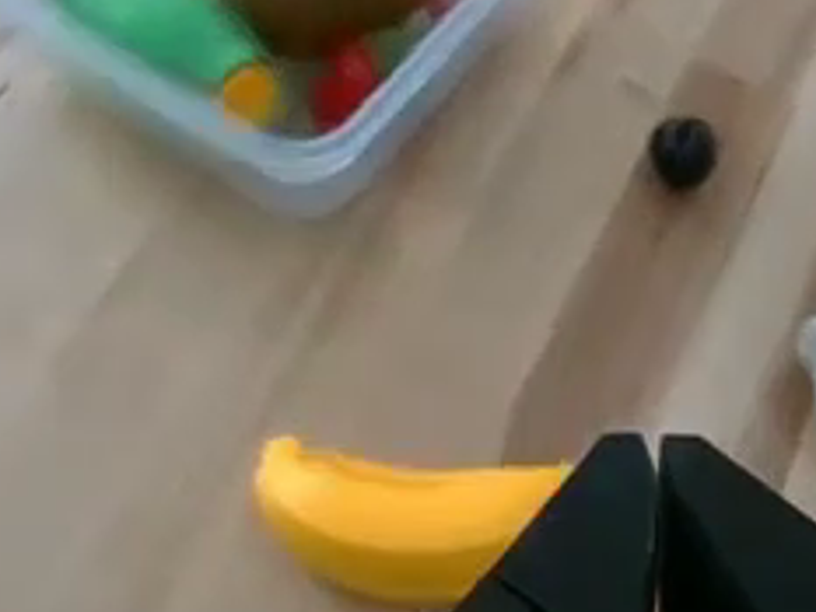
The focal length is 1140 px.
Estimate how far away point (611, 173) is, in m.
0.405
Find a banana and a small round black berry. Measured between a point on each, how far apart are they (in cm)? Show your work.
Banana: pixel (400, 533), depth ≈ 30.8 cm
Small round black berry: pixel (681, 148), depth ≈ 39.3 cm
Difference in the image plane ≈ 14.3 cm
Depth difference = 39.3 − 30.8 = 8.5 cm
Straight-line distance = √(difference in the image plane² + depth difference²) = √(14.3² + 8.5²) = 16.6 cm
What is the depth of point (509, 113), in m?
0.411
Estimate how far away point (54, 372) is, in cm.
35.0
